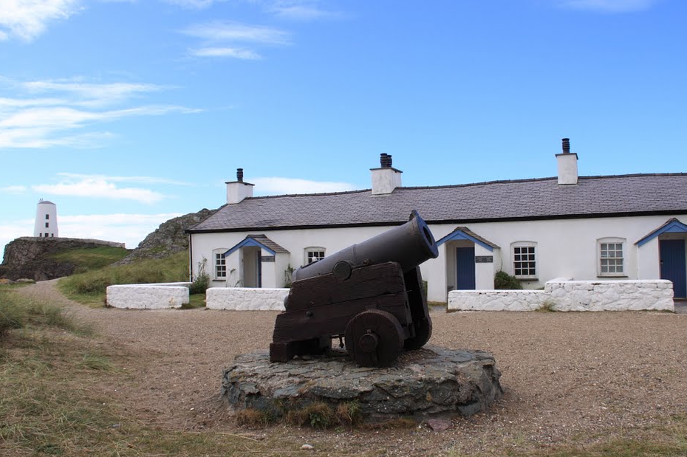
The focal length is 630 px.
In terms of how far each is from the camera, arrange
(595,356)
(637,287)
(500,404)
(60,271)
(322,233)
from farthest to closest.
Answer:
1. (60,271)
2. (322,233)
3. (637,287)
4. (595,356)
5. (500,404)

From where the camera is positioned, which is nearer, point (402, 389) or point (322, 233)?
point (402, 389)

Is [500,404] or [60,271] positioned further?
[60,271]

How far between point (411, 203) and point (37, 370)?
1474 cm

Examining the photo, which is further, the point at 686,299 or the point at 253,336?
the point at 686,299

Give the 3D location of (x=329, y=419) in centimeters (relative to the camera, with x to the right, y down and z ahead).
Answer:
(-13, 170, 560)

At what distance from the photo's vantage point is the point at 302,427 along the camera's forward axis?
565 centimetres

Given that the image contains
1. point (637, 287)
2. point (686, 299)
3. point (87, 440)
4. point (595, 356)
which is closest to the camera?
point (87, 440)

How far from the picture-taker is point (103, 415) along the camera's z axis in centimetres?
601

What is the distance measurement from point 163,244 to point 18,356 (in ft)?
97.9

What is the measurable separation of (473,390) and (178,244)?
108ft

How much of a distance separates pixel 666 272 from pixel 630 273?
3.53 feet

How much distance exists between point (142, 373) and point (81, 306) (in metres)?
11.5

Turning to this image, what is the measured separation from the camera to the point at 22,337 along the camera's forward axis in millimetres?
8782

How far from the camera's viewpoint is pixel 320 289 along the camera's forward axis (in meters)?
6.46

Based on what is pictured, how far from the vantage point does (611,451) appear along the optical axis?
16.0 feet

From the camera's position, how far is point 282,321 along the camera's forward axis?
671cm

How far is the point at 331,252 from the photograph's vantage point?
20085mm

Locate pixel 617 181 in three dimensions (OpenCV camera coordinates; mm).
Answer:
(8445, -1430, 19243)

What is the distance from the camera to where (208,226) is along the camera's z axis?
22.4 metres

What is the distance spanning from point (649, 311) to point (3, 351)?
12.3 metres

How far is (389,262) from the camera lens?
6.18 meters

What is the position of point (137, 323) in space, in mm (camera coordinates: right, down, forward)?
(-4491, 2082, 13784)
